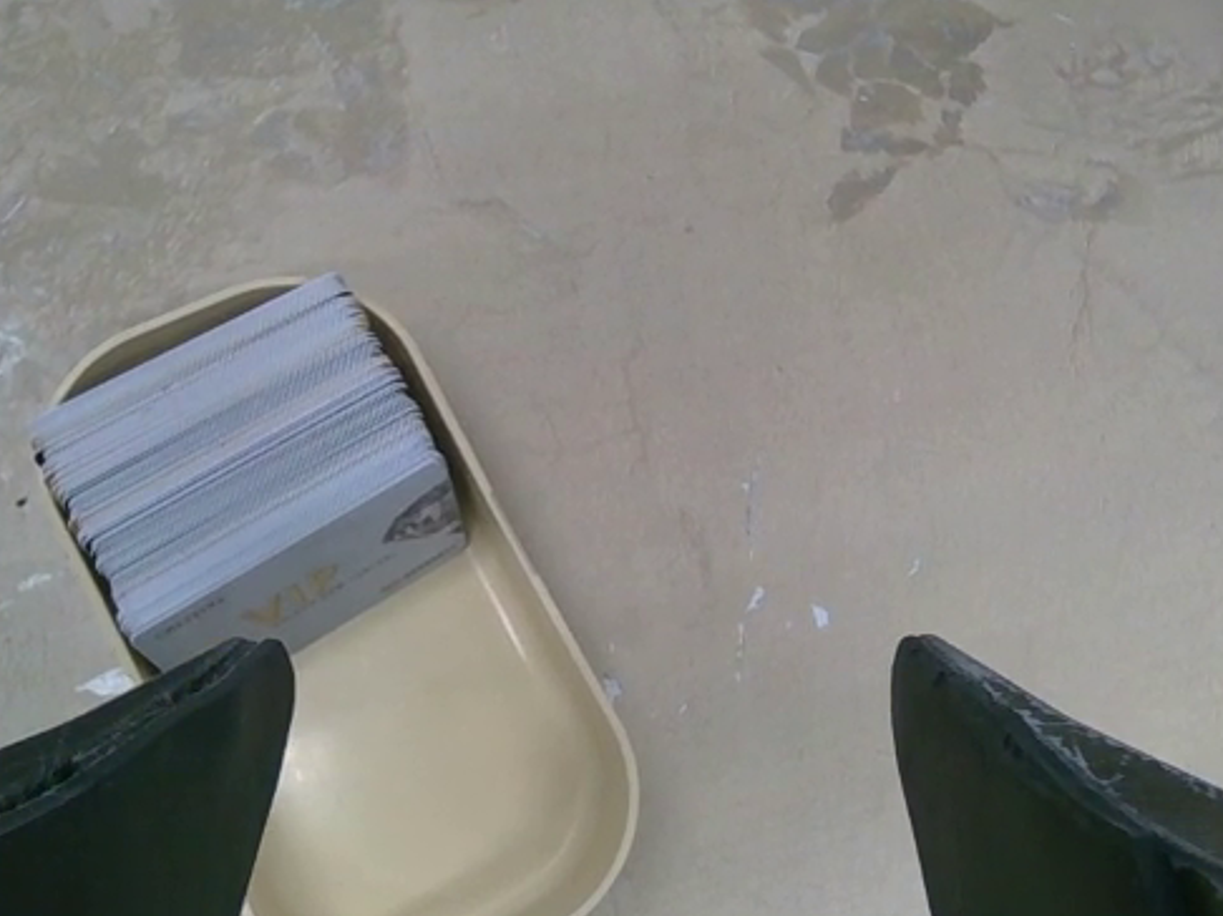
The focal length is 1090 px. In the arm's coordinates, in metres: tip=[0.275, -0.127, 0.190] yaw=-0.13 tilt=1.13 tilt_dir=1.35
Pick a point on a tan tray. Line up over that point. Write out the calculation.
Tan tray: at (459, 783)
Where the gripper would land: (502, 736)
Gap right in the picture ≈ -0.011 m
Gap up in the picture ≈ -0.014 m
Picture right, in the arm's axes = (cos(yaw), sin(yaw)) = (cos(-0.13), sin(-0.13)) = (0.992, -0.130)
Picture up, in the arm's axes = (-sin(yaw), cos(yaw)) = (0.130, 0.992)
Move = gap right × picture right + gap up × picture up = -0.011 × (0.992, -0.130) + (-0.014) × (0.130, 0.992) = (-0.013, -0.012) m
New position = tip + move = (0.275, -0.127) + (-0.013, -0.012) = (0.262, -0.139) m
Distance to move = √((-0.013)² + (-0.012)²) = 0.018 m
Lined up before moving (within 0.02 m)? 0.018 < 0.02, so yes
